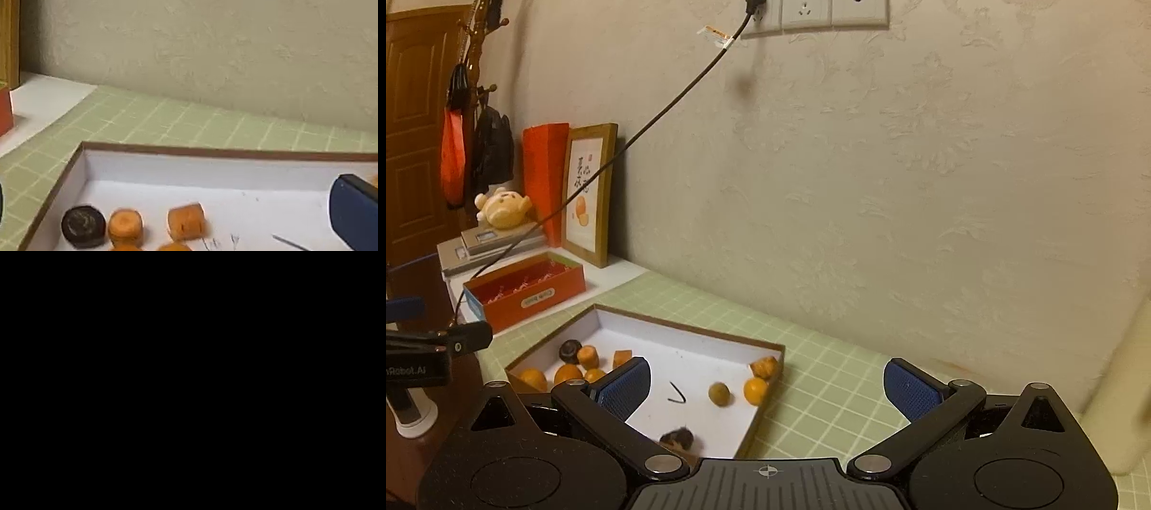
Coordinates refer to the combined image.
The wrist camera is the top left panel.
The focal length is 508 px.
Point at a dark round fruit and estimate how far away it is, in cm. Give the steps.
Pixel: (82, 224)
Opposite edges: (60, 227), (106, 227)
Size in the image = 106 - 60 = 46 px
Real size ~ 3.9 cm
Depth = focal length * real size / size in the image = 508 * 3.9 / 46 = 43.1 cm
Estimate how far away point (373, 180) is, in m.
0.467
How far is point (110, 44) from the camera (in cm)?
75.8
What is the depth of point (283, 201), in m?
0.476
